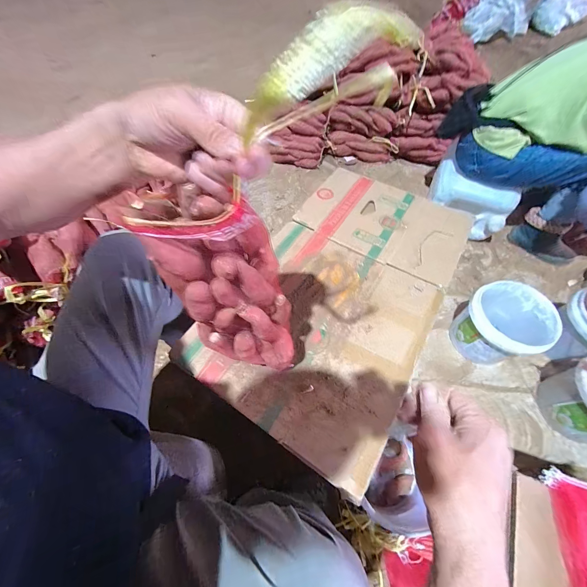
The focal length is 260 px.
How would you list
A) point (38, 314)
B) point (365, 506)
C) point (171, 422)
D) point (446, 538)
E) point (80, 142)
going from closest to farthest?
point (446, 538)
point (80, 142)
point (365, 506)
point (38, 314)
point (171, 422)

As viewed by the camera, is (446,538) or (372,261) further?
(372,261)

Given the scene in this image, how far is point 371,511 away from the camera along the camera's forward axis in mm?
514

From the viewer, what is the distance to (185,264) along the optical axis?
272 mm

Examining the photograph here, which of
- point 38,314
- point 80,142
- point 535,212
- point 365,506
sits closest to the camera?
point 80,142

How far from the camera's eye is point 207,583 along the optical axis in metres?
0.285

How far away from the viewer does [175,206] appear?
10.23 inches

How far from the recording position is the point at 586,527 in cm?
39.5

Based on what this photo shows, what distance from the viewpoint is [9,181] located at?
25.9cm

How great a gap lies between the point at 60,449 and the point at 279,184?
4.274 ft

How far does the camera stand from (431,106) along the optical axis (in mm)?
1218

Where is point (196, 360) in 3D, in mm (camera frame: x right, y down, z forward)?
(-195, 135, 527)

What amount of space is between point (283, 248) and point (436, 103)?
1.144 metres

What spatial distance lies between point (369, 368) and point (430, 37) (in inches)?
63.92

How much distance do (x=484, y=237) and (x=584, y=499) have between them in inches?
36.79

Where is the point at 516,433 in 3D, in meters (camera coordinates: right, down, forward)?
(0.639, 0.402, 0.748)

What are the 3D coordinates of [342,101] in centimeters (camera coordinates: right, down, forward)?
(23.9, -94.3, 128.0)

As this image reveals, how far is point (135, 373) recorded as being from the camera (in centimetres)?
47.9

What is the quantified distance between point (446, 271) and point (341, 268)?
250 mm

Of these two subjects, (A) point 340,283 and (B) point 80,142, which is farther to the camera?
(A) point 340,283

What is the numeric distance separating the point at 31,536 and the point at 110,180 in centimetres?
39.3

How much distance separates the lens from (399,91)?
1.281m
